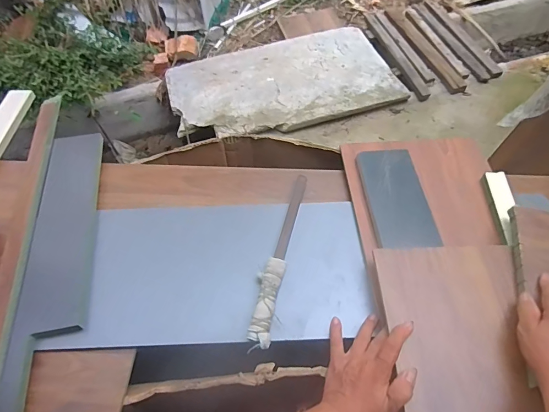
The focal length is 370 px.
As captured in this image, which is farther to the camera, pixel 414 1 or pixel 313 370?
pixel 414 1

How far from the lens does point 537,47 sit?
220.5 centimetres

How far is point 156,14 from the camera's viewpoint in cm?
194.7

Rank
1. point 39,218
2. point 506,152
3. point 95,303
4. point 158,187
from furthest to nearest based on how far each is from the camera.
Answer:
1. point 506,152
2. point 158,187
3. point 39,218
4. point 95,303

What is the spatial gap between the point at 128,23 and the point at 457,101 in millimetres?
1720

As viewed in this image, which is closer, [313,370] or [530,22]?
[313,370]

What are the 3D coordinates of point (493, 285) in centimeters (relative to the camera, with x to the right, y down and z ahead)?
(31.0, 11.2, 52.5)

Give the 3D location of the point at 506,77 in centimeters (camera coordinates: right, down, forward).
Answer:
(104.4, -57.5, 166.5)

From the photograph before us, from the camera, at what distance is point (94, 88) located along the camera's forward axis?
1617mm

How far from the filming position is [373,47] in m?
1.814

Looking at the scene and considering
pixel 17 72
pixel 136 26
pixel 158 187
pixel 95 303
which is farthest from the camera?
pixel 136 26

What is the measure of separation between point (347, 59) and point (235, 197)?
130.7cm

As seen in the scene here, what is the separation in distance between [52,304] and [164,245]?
18.2 cm

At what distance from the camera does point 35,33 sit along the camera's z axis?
5.638 feet

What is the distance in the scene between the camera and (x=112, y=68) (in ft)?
6.057

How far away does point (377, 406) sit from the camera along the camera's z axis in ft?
1.410

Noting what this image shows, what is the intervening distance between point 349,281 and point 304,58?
1444 mm

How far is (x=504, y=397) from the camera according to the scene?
435 millimetres

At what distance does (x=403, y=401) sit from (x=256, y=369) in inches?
7.36

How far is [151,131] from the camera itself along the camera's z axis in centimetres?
187.9

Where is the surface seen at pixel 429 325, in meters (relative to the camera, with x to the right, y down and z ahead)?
(0.202, 0.155, 0.483)

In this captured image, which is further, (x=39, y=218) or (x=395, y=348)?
(x=39, y=218)
